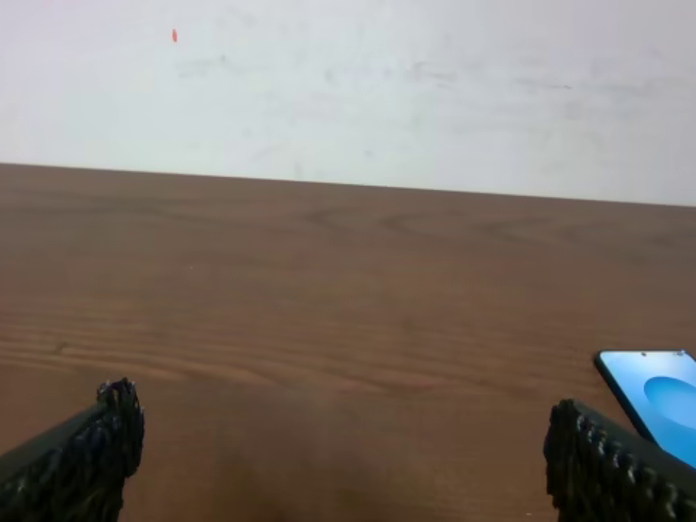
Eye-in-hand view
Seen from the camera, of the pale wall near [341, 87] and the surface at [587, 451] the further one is the pale wall near [341, 87].
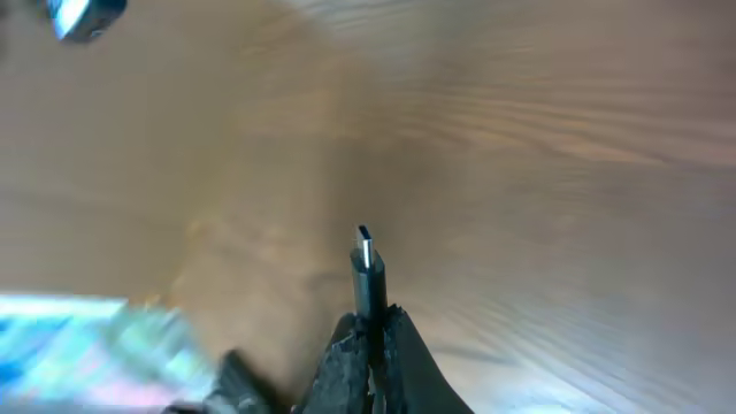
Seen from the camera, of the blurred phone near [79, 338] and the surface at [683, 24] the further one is the blurred phone near [79, 338].
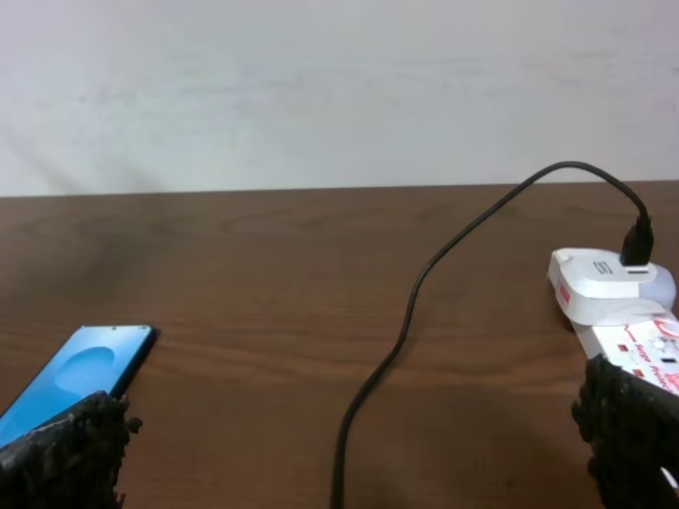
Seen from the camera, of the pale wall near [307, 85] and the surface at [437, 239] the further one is the pale wall near [307, 85].
